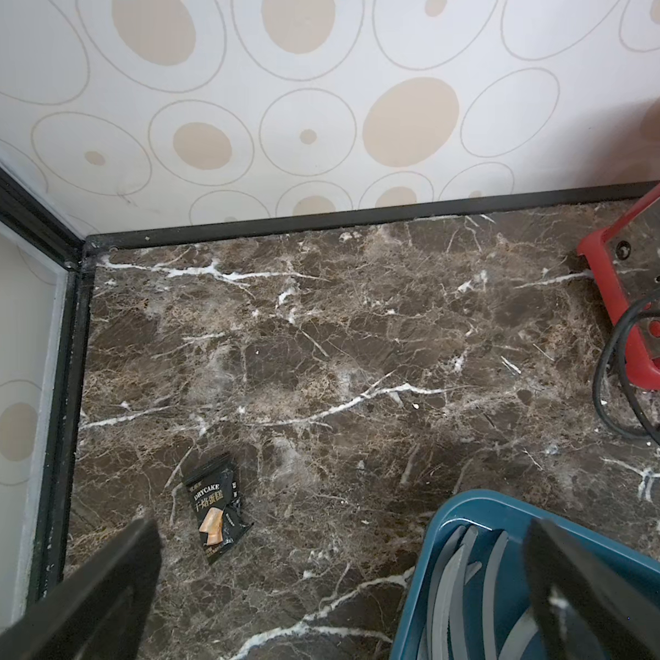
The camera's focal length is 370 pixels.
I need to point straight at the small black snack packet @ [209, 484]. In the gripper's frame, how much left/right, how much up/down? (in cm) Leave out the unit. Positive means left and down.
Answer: (12.7, 19.5)
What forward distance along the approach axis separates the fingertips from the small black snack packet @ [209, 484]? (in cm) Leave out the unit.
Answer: 19.0
